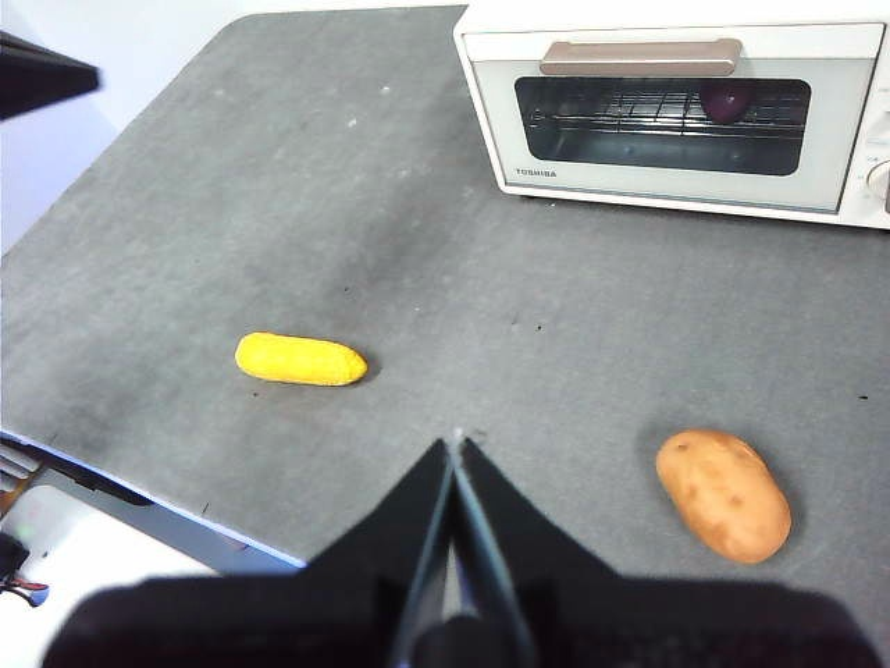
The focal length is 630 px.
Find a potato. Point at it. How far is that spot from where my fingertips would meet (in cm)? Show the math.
Where the fingertips would meet: at (455, 453), depth: about 13.4 cm
Potato: at (723, 494), depth: about 38.2 cm
Ahead = object depth - fingertip depth = 38.2 - 13.4 = 24.8 cm
Right of the fingertips: about 16.2 cm
Down from the fingertips: about 7.3 cm
Total distance = sqrt(ahead^2 + right^2 + down^2) = sqrt(24.8^2 + 16.2^2 + 7.3^2) = 30.5 cm
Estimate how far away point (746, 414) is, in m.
0.46
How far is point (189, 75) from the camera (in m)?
1.01
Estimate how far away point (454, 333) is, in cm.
57.8
